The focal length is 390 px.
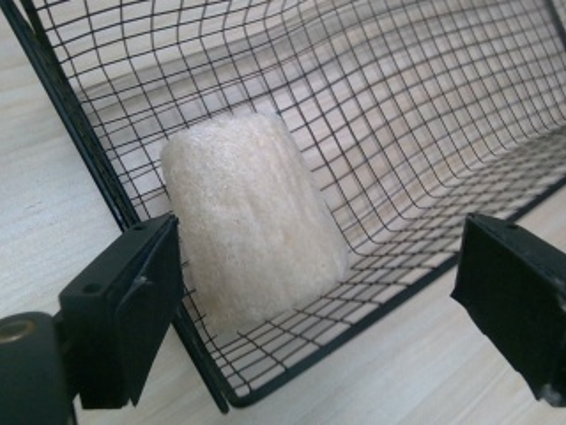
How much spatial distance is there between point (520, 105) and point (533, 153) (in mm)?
41

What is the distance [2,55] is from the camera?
17.4cm

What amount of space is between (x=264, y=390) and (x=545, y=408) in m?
0.243

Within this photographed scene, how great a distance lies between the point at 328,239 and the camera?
0.147 metres

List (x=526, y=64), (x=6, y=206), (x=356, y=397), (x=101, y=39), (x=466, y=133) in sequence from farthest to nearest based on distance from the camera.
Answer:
1. (x=526, y=64)
2. (x=466, y=133)
3. (x=356, y=397)
4. (x=101, y=39)
5. (x=6, y=206)

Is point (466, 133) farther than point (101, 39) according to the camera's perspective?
Yes

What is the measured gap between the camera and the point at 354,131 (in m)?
0.234

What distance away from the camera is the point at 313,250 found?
0.142 m

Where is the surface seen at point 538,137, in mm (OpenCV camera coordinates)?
(192, -57, 287)

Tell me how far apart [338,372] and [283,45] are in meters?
0.188

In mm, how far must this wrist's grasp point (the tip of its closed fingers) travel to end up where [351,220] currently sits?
115

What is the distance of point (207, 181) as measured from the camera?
0.142 meters

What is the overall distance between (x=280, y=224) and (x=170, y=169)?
0.156 ft

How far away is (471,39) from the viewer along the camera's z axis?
10.84 inches

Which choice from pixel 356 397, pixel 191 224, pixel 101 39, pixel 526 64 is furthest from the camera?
pixel 526 64

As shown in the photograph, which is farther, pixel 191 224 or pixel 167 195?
pixel 167 195

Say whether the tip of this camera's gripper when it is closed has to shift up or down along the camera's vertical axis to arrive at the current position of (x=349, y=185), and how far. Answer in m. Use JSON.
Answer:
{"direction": "up", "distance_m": 0.024}

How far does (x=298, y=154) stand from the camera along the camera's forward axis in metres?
0.157

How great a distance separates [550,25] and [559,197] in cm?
14.1

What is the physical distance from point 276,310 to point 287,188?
0.045m

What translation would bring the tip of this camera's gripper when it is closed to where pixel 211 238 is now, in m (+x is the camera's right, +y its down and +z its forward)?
(-0.036, 0.002, 0.026)

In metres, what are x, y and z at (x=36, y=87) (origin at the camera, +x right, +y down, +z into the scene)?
(-0.114, -0.058, 0.177)

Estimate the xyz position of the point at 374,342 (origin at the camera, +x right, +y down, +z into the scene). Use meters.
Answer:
(0.052, 0.074, 0.219)

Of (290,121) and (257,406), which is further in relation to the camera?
(290,121)

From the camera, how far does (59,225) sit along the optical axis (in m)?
0.173

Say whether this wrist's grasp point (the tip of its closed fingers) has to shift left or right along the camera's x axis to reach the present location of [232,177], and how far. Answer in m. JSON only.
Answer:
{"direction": "left", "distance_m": 0.028}

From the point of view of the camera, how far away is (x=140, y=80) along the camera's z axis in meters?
0.194
